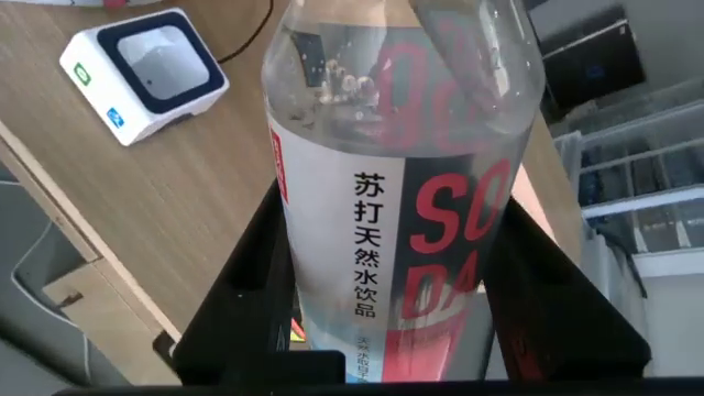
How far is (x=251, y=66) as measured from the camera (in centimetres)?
45.8

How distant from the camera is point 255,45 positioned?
18.44 inches
